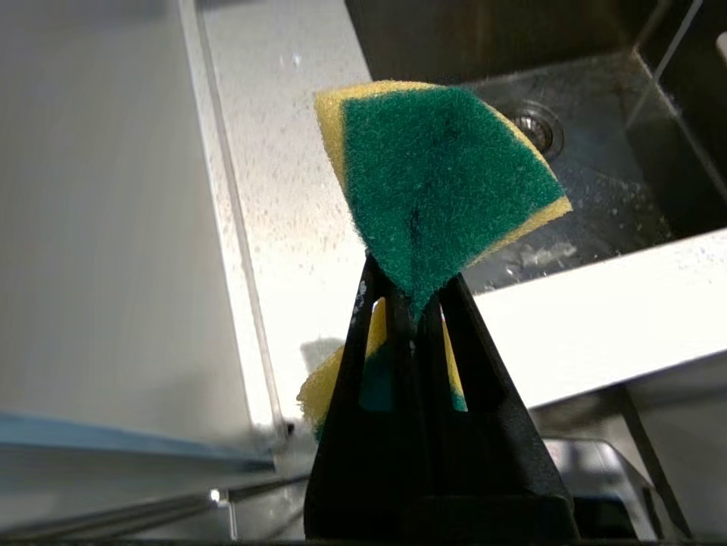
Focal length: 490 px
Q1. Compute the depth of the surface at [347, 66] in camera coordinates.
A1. 515 millimetres.

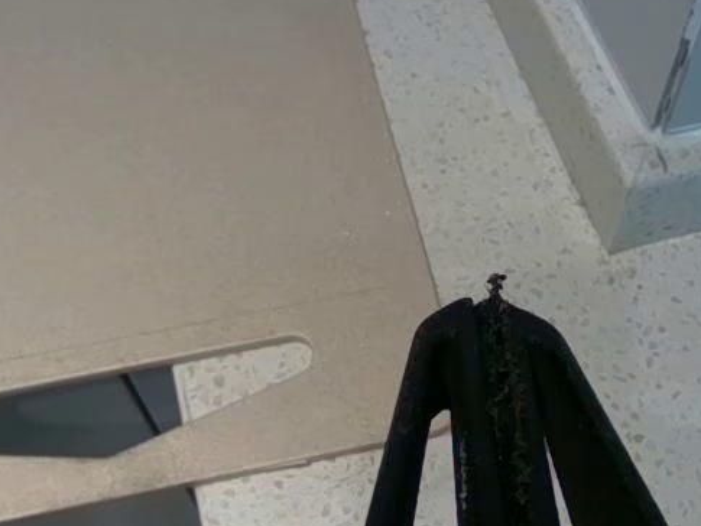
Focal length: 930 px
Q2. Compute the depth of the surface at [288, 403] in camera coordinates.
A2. 314 millimetres.

